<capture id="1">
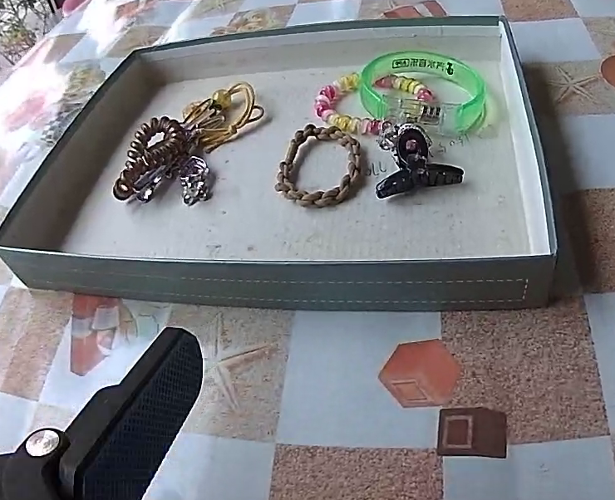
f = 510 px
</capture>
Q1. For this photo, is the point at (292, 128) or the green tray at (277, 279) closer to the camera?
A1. the green tray at (277, 279)

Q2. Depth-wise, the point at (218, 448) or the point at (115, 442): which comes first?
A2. the point at (115, 442)

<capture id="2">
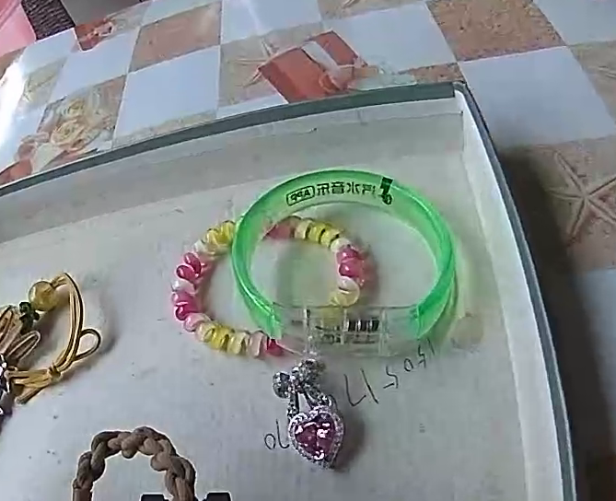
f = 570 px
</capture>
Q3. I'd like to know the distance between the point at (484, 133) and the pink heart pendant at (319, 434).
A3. about 11.7 cm

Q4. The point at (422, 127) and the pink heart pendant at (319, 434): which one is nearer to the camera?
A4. the pink heart pendant at (319, 434)

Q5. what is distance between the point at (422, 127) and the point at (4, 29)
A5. about 91.0 cm

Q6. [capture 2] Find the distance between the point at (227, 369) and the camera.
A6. about 19.3 cm

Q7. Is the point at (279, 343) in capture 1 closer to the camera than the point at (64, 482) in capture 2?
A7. no

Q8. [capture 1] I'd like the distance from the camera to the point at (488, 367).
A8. about 19.2 cm

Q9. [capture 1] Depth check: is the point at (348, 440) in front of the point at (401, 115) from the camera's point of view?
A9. yes

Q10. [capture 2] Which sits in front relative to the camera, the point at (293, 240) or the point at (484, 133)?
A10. the point at (484, 133)

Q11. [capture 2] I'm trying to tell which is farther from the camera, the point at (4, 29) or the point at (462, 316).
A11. the point at (4, 29)

